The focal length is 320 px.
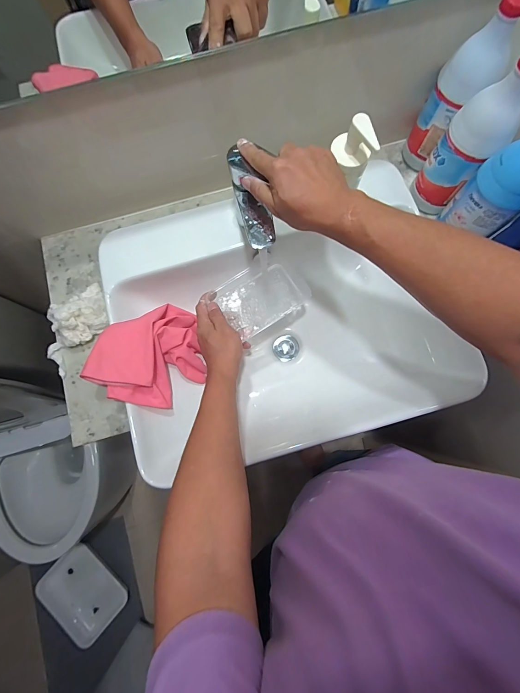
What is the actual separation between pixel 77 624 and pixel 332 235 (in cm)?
154.2

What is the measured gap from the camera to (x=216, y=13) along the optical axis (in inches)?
17.16

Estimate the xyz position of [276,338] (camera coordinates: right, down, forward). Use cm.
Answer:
(3.4, -1.7, 64.1)

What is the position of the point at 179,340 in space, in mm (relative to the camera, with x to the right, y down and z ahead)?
(-137, -11, 541)

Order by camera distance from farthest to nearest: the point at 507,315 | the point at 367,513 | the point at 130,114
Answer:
the point at 130,114 → the point at 367,513 → the point at 507,315

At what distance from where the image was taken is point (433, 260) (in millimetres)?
310

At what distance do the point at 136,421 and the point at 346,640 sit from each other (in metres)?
0.399

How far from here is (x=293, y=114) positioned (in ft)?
1.905

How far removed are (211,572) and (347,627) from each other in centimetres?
12.9

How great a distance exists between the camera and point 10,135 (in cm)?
50.0

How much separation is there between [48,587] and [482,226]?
1.661 m

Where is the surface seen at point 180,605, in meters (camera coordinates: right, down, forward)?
(-0.068, 0.221, 0.275)

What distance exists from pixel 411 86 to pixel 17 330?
95.9cm

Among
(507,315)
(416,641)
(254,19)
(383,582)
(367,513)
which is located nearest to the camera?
(416,641)

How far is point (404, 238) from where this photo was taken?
320mm

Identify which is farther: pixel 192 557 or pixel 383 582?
pixel 192 557

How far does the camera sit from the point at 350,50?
51.3 centimetres

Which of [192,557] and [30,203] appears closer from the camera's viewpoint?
[192,557]

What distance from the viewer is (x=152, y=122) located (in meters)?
0.553

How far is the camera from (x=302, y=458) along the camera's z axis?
4.209ft

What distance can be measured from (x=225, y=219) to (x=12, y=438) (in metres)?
0.980

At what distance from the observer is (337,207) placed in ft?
1.147

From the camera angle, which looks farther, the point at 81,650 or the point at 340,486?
the point at 81,650
